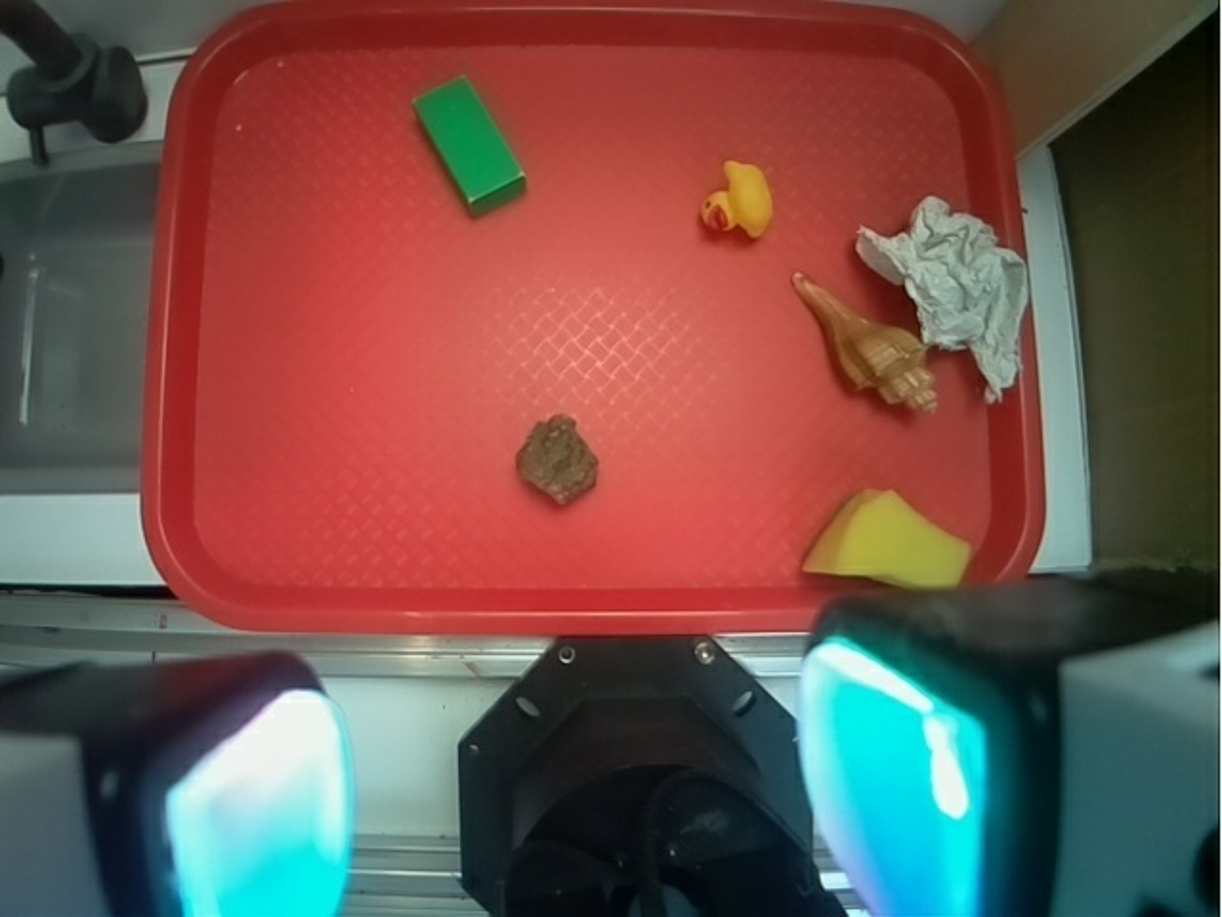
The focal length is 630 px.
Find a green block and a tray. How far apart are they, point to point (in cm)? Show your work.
Green block: pixel (468, 144), depth ≈ 29.4 cm
Tray: pixel (342, 554), depth ≈ 28.9 cm
Gap across the image ≈ 20.2 cm
Depth gap = 29.4 - 28.9 = 0.5 cm
Straight-line distance = √(gap across the image² + depth gap²) = √(20.2² + 0.5²) = 20.2 cm
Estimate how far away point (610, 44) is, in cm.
30.9
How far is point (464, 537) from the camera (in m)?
0.291
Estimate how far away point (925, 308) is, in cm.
28.5
